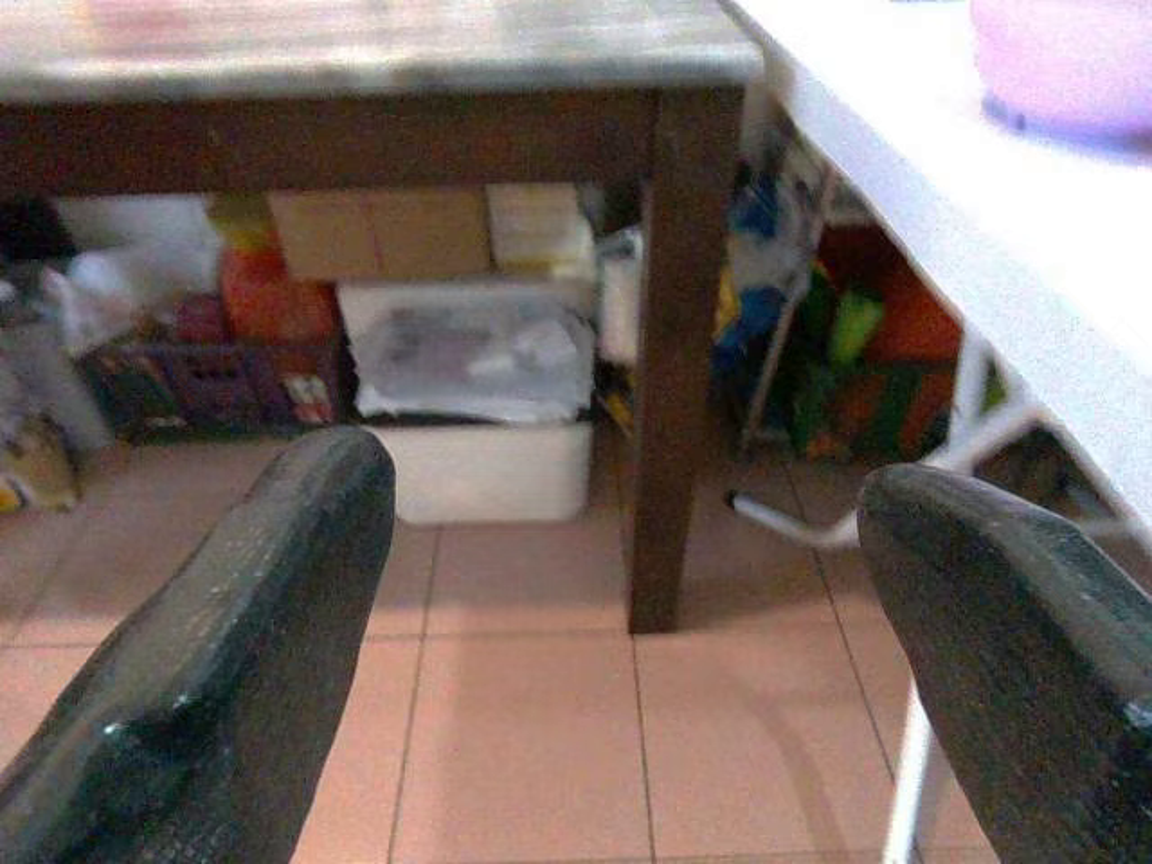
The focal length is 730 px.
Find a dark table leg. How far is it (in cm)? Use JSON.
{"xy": [697, 121], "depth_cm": 53.7}
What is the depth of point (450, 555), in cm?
108.1
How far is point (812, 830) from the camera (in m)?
0.796
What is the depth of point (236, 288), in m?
1.149
